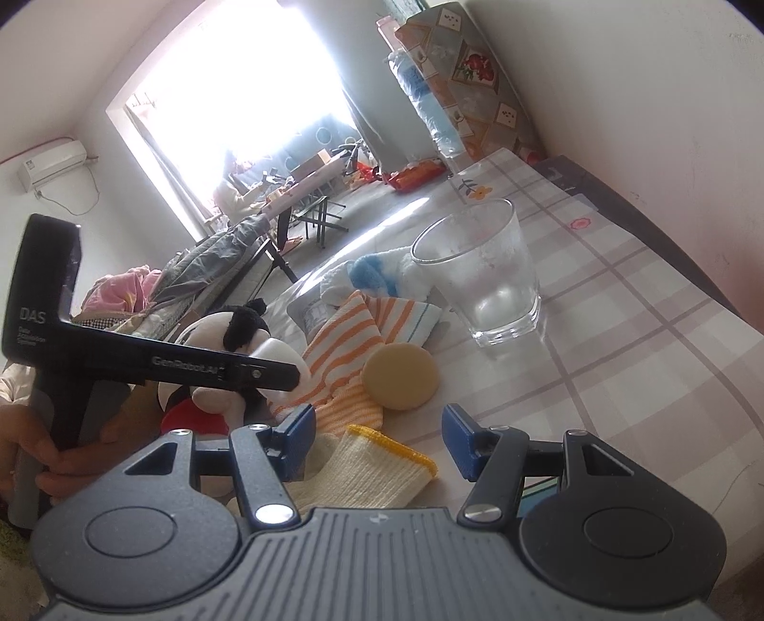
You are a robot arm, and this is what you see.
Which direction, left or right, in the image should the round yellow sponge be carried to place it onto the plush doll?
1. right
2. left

2.

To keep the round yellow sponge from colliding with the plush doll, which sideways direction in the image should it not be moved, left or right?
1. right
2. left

2.

